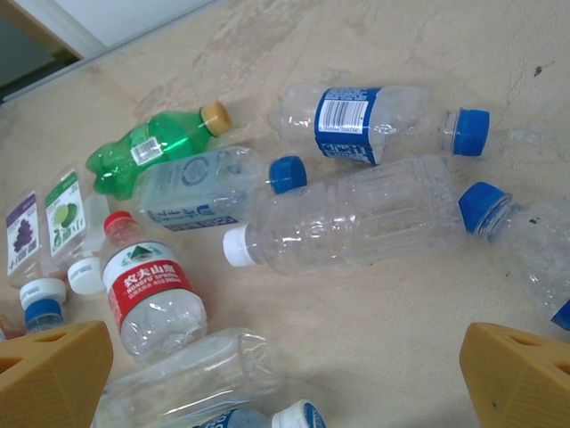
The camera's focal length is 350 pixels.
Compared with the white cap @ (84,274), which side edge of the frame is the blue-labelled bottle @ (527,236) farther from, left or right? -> Left
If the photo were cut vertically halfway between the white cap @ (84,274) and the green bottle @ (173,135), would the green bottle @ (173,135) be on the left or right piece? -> Right
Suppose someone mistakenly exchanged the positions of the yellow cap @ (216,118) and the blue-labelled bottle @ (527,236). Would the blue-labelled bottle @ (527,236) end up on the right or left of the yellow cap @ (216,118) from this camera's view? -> Left
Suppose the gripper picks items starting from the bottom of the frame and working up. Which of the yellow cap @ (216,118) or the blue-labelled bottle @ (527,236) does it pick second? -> The yellow cap
